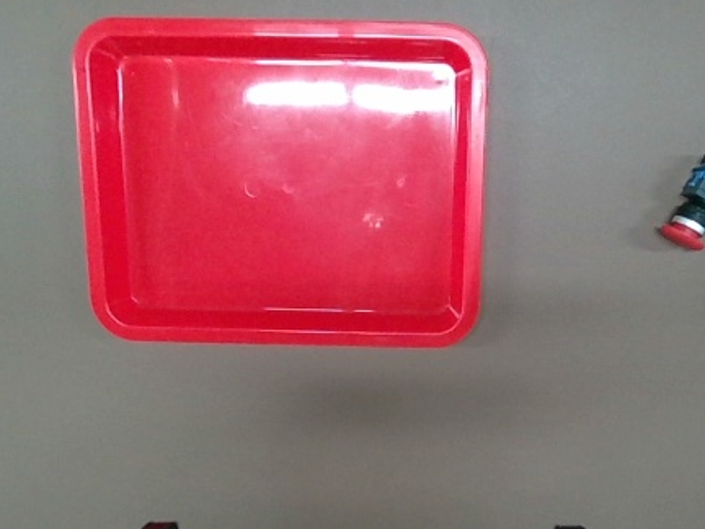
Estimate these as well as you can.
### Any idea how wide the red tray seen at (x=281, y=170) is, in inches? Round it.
13 in.

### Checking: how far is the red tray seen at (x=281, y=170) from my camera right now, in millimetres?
544 mm.

